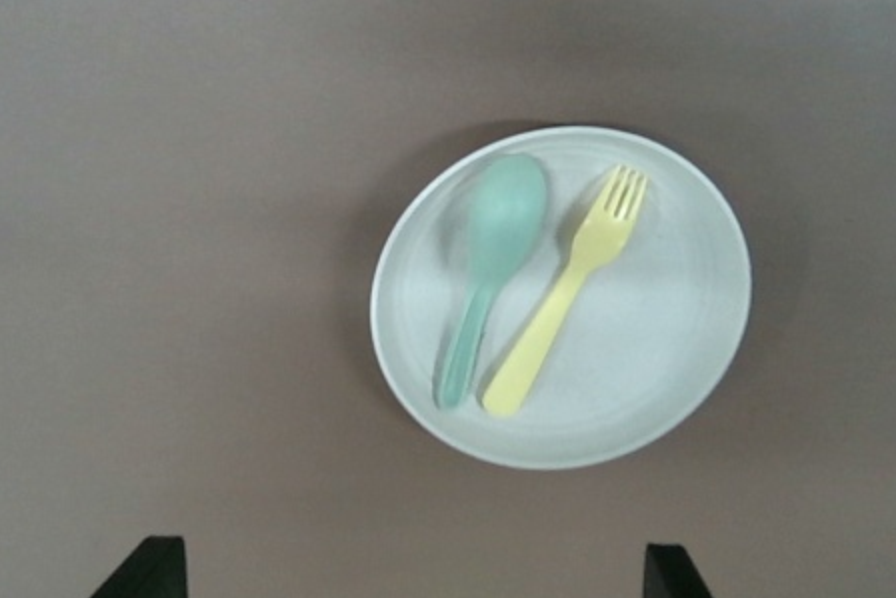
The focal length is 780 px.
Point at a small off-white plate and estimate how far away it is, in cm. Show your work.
Pixel: (661, 337)
Edges: (373, 298), (749, 298)
Size in the image = 749 − 373 = 376 px
Physical size ≈ 20.0 cm
Distance = focal length × physical size / size in the image = 780 × 20.0 / 376 = 41.5 cm
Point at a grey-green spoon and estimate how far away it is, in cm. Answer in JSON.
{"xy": [489, 275], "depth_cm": 40.5}
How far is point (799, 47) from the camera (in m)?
0.379
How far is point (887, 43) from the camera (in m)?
0.381
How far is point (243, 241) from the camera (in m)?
0.404
